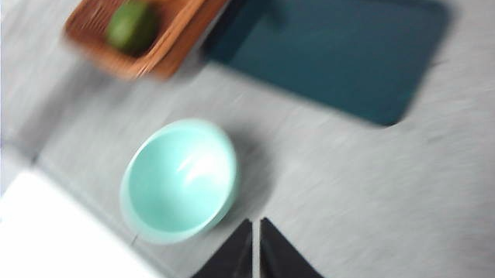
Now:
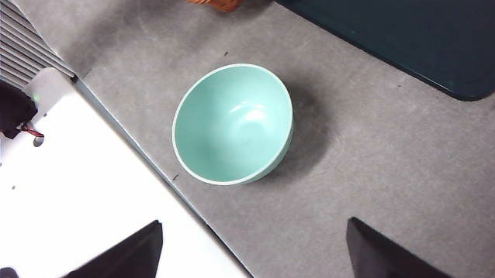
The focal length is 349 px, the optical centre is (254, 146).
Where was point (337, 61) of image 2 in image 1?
[270, 108]
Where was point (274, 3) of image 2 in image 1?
[207, 65]
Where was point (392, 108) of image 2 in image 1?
[324, 142]
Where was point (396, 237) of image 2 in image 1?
[346, 261]
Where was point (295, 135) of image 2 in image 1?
[242, 180]
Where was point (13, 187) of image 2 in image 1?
out of view
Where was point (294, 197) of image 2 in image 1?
hidden
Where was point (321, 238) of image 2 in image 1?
hidden
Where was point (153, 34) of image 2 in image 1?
[100, 106]
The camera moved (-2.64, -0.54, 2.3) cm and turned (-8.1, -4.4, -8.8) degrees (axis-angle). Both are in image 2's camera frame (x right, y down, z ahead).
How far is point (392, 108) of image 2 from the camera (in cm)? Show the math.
Same point in image 1: (324, 142)
Lens distortion: small
Corrected for the turn = (324, 142) rotated by (8.1, 4.4, 8.8) degrees = (357, 105)
Parallax in x = 357 - 392 = -35 px
Pixels from centre = 357 - 254 = 103 px
Depth = (focal length · move right - pixels from centre · move ahead) / parallax = (349 · (-2.64) - 103 · 2.3) / (-35) = (-921.36 - 236.9) / (-35) = -1158.26 / (-35) = 33.1 cm
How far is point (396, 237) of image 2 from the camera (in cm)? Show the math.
Same point in image 1: (346, 261)
Lens distortion: small
Corrected for the turn = (346, 261) rotated by (8.1, 4.4, 8.8) degrees = (356, 225)
Parallax in x = 356 - 396 = -40 px
Pixels from centre = 356 - 254 = 102 px
Depth = (focal length · move right - pixels from centre · move ahead) / parallax = (349 · (-2.64) - 102 · 2.3) / (-40) = (-921.36 - 234.6) / (-40) = -1155.96 / (-40) = 28.9 cm
